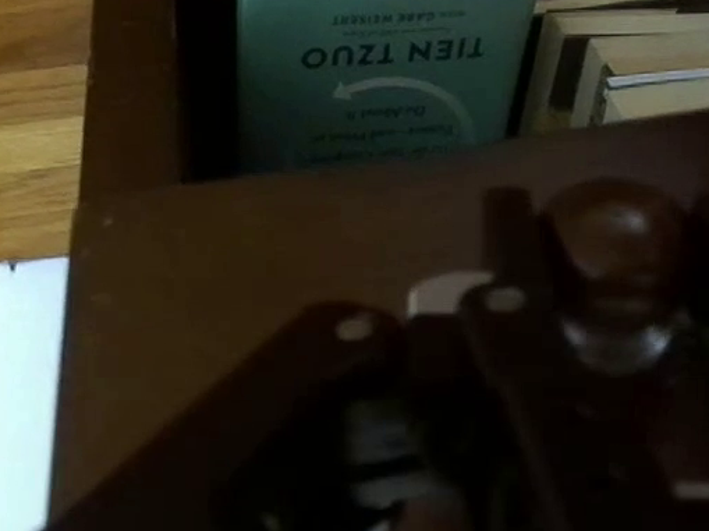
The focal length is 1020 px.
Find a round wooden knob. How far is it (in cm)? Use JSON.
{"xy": [614, 223], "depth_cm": 16.4}
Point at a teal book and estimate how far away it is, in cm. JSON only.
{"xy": [380, 42], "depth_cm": 56.0}
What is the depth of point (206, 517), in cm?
8.8
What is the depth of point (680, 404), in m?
0.165
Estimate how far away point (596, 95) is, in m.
0.581
